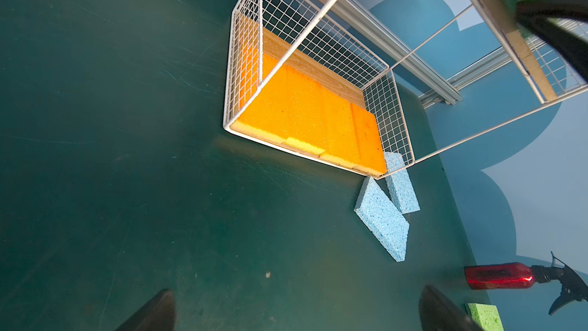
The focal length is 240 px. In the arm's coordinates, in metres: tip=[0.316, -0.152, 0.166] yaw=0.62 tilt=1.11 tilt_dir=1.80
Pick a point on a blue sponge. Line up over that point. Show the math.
Blue sponge: at (375, 209)
Spot straight below the gripper: (180, 300)
Offset right in the image ≈ 0.269 m
Offset up in the image ≈ 0.117 m
Image right, in the arm's axes = (cos(yaw), sin(yaw)) = (cos(0.62), sin(0.62)) = (0.814, 0.581)
Image up, in the arm's axes = (-sin(yaw), cos(yaw)) = (-0.581, 0.814)
Move = offset right · image right + offset up · image up = 0.269 · (0.814, 0.581) + 0.117 · (-0.581, 0.814) = (0.151, 0.252) m
New position = tip + move = (0.316, -0.152) + (0.151, 0.252) = (0.467, 0.100) m
Length of the move = √(0.151² + 0.252²) = 0.294 m
Lined up to begin with (within 0.02 m)? 0.294 ≥ 0.02, so no
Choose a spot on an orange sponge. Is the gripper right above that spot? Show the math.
Orange sponge: at (373, 166)
Spot straight below the gripper: (180, 300)
Offset right in the image ≈ 0.247 m
Offset up in the image ≈ 0.175 m
Image right, in the arm's axes = (cos(yaw), sin(yaw)) = (cos(0.62), sin(0.62)) = (0.814, 0.581)
Image up, in the arm's axes = (-sin(yaw), cos(yaw)) = (-0.581, 0.814)
Move = offset right · image right + offset up · image up = 0.247 · (0.814, 0.581) + 0.175 · (-0.581, 0.814) = (0.099, 0.286) m
New position = tip + move = (0.316, -0.152) + (0.099, 0.286) = (0.415, 0.134) m
Length of the move = √(0.099² + 0.286²) = 0.303 m
Lined up (within 0.02 m)? 0.303 ≥ 0.02, so no
